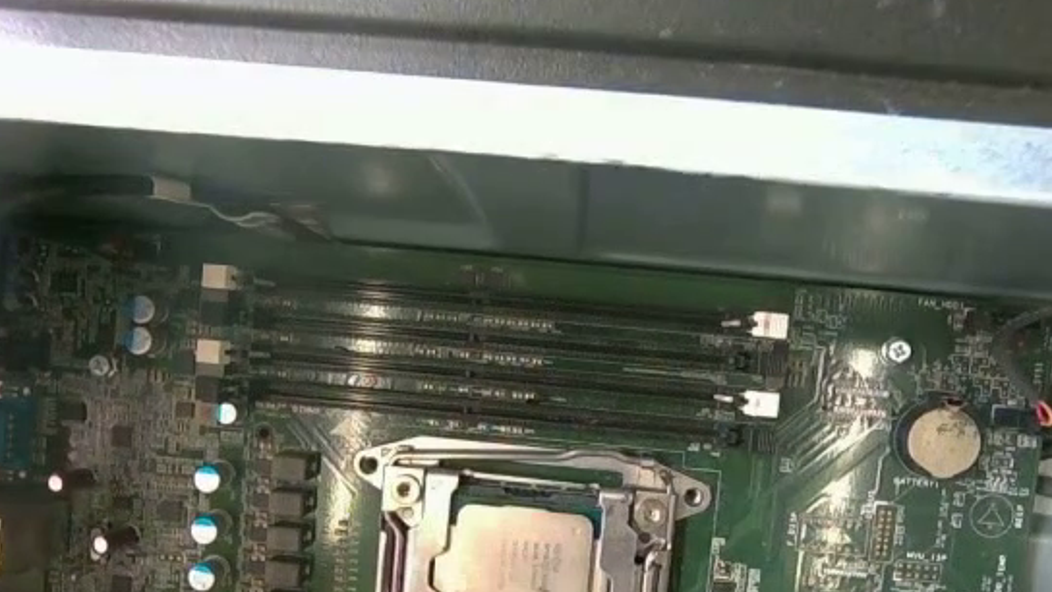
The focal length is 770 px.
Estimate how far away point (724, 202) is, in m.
0.135
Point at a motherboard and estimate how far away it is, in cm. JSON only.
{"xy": [360, 480], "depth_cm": 22.6}
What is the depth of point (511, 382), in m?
0.221
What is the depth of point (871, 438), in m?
0.219
